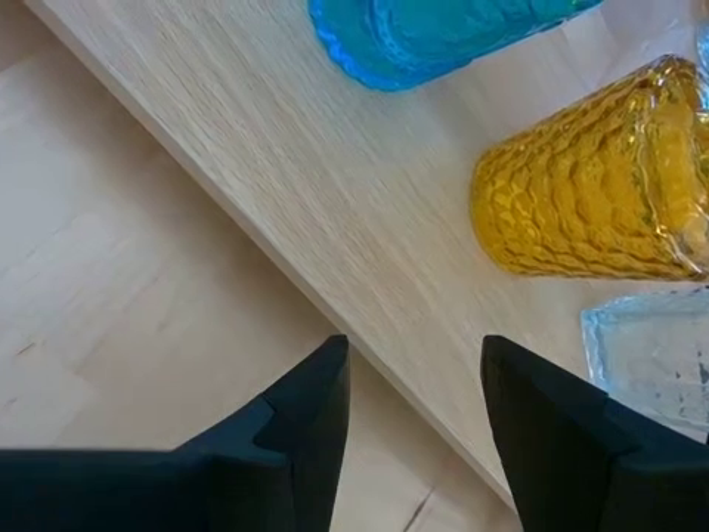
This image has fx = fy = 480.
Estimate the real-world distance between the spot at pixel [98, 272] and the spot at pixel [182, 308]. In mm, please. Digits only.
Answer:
30
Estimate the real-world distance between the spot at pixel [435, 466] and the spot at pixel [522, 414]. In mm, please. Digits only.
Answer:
165
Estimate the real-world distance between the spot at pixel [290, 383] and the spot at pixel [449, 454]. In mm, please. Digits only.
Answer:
183
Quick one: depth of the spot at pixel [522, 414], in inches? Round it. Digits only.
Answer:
3
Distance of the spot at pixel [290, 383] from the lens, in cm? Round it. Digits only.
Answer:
8
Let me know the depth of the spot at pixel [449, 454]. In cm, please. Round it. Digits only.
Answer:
24
